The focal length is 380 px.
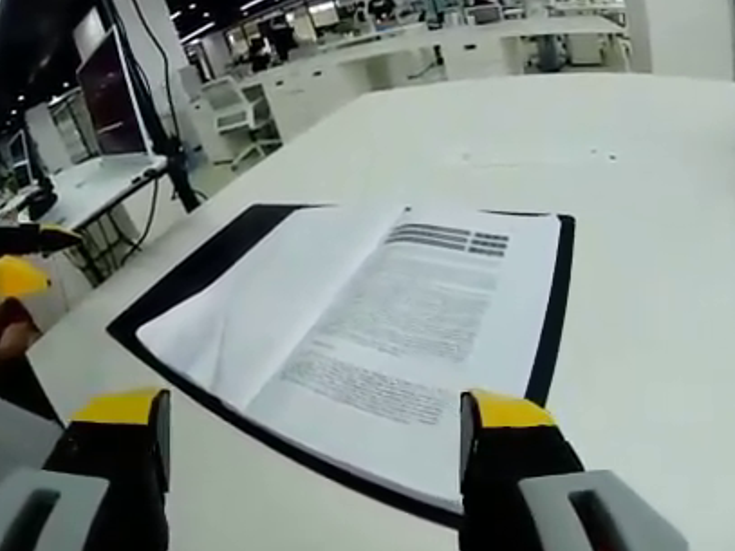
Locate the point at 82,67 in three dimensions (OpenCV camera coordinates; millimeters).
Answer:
(-580, -423, 537)

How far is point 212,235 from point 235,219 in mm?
49

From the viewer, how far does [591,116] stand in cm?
56.7

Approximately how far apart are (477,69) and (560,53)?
2574 mm

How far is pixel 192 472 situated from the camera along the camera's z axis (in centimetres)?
23.5

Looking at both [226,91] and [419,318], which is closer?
[419,318]

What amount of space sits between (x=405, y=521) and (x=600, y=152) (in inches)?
20.36

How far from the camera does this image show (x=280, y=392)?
10.88 inches

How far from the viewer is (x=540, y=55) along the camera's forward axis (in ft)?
11.447

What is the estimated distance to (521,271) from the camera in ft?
1.050

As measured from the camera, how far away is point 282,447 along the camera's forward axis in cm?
24.5

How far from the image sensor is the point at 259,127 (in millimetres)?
2999

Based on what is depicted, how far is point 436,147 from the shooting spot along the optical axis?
0.613 meters

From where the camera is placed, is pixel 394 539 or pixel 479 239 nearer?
pixel 394 539

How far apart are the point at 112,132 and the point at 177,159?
14.9cm

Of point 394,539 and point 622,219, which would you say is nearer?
point 394,539

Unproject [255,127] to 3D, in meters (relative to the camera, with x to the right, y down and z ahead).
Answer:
(-0.929, -1.251, 2.956)

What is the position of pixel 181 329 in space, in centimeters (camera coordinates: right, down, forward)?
(-19.5, 6.2, 37.0)

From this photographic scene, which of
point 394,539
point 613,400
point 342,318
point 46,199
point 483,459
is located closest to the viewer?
point 483,459

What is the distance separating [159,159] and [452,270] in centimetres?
48.8

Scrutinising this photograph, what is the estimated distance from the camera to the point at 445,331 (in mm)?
290

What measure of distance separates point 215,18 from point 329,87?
11.519 feet

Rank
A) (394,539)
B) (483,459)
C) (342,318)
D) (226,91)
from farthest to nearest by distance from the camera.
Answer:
1. (226,91)
2. (342,318)
3. (394,539)
4. (483,459)
